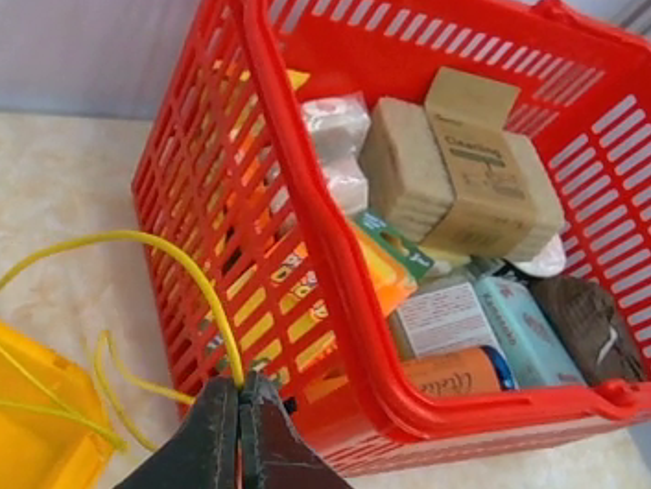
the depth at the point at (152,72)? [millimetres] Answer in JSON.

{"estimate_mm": 604}

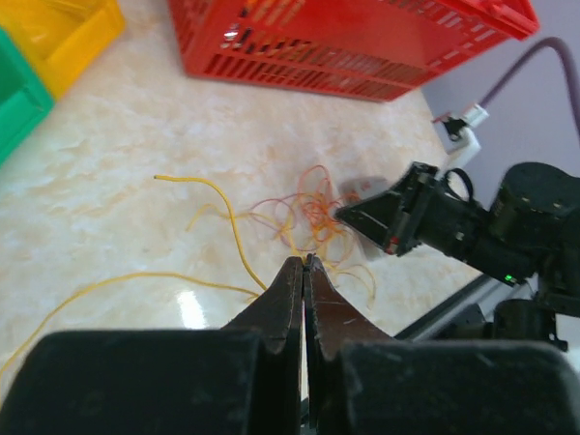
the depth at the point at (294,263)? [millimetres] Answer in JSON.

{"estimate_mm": 132}

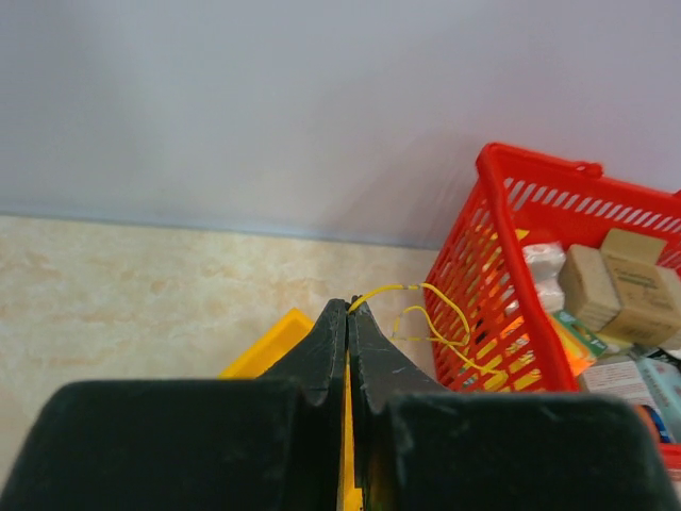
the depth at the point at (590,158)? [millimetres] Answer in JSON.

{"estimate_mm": 573}

